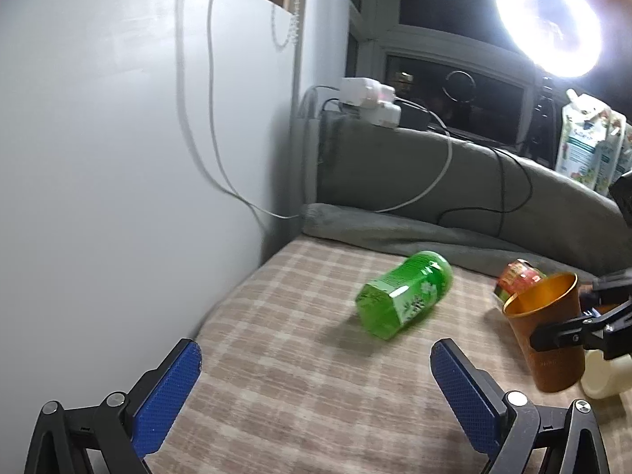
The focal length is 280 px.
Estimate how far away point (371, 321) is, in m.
0.279
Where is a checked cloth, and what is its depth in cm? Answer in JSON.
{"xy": [300, 388], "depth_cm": 22.2}
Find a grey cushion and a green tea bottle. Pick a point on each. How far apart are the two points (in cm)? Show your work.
Grey cushion: pixel (455, 179), depth ≈ 39.4 cm
Green tea bottle: pixel (404, 295), depth ≈ 25.8 cm
Gap in the image plane ≈ 21.8 cm
Depth gap = 39.4 − 25.8 = 13.6 cm
Total distance = √(gap in the image plane² + depth gap²) = √(21.8² + 13.6²) = 25.7 cm
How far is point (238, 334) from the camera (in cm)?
27.2
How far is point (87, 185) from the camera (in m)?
0.150
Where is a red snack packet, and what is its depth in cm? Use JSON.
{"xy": [520, 275], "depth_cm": 27.7}
